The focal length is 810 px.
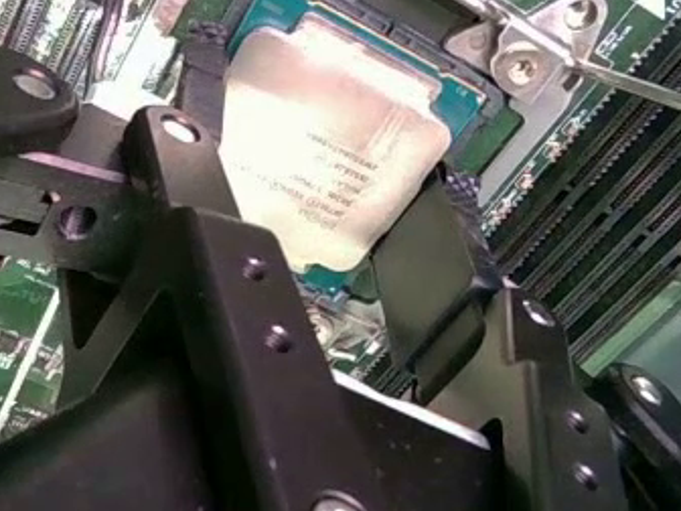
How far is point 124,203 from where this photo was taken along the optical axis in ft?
0.342

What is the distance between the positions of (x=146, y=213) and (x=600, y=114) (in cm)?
9.5

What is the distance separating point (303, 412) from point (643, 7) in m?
0.109

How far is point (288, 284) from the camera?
0.279ft

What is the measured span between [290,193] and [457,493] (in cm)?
7.7

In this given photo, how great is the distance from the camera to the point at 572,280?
177 mm

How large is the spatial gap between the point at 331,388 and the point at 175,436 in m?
0.015

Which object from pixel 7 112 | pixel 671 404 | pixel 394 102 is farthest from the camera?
pixel 394 102

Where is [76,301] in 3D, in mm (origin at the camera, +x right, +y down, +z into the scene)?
(-37, 6, 111)

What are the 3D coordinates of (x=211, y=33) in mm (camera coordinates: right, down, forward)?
(-22, -38, 136)

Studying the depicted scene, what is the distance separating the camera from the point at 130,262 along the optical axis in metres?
0.109

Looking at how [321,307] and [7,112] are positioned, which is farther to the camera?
[321,307]

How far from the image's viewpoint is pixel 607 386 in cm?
12.2

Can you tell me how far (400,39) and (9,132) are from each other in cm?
7.5

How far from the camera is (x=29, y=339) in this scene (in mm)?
181

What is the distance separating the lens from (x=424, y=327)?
0.435ft

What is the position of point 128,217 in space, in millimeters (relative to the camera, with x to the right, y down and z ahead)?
(-28, -5, 105)

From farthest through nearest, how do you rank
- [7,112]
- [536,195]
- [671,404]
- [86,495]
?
[536,195] → [671,404] → [7,112] → [86,495]

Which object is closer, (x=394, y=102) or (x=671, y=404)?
(x=671, y=404)

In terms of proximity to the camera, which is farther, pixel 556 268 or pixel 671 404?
pixel 556 268

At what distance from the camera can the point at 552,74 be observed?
0.145m

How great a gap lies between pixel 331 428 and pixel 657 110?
11.1 centimetres

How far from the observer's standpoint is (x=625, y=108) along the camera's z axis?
0.505ft
